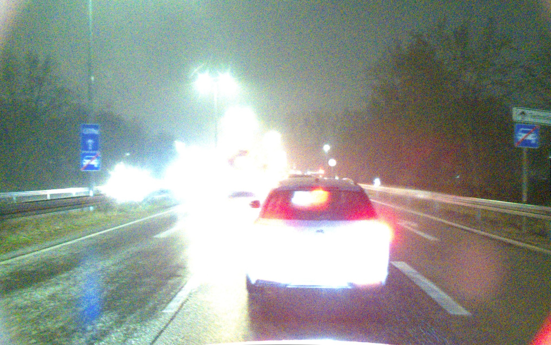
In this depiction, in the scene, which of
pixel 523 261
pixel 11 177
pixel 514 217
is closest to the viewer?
pixel 523 261

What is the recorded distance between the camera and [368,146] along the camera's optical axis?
191 feet

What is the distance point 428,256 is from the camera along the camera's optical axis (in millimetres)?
8858

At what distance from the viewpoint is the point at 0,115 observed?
59.0m

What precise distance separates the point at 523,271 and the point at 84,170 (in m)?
13.4

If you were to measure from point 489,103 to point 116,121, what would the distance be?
20648 mm

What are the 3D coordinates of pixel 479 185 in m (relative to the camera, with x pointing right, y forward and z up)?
(11.27, 26.16, -0.85)

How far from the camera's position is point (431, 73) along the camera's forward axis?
2447 cm

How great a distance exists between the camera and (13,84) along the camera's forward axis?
58269 millimetres

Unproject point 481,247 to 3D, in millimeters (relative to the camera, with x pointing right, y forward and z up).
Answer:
(4340, 9980, -1592)

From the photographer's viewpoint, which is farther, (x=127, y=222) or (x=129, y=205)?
(x=129, y=205)

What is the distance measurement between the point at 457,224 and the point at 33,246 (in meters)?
11.9

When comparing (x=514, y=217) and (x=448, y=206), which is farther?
(x=448, y=206)

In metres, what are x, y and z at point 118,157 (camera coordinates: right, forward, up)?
(-5.61, 16.06, 0.39)

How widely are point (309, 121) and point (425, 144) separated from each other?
3286cm

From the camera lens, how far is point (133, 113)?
53.1 ft

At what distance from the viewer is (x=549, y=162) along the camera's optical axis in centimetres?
4542

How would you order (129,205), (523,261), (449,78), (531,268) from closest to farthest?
(531,268)
(523,261)
(129,205)
(449,78)

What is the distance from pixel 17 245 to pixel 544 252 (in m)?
10.7

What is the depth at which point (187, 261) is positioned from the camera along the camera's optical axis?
8.24 meters

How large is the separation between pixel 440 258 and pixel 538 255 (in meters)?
1.98

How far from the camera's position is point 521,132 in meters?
12.5

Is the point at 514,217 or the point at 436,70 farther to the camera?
the point at 436,70
